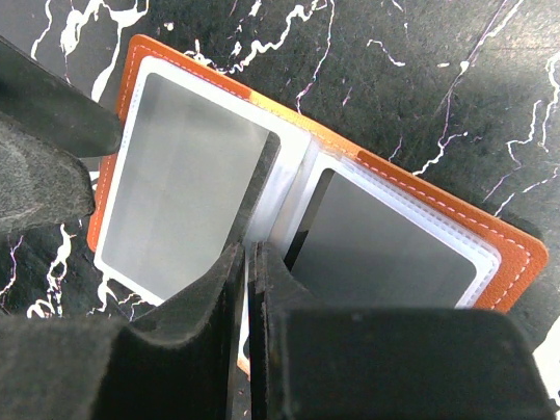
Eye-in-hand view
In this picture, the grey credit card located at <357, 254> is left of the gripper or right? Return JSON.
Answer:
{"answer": "right"}
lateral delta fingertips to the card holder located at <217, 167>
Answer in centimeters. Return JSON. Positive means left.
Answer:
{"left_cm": 1.0}
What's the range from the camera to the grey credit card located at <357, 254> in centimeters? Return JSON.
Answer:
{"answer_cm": 12.9}
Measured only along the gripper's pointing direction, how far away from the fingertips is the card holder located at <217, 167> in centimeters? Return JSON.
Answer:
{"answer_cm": 2.0}
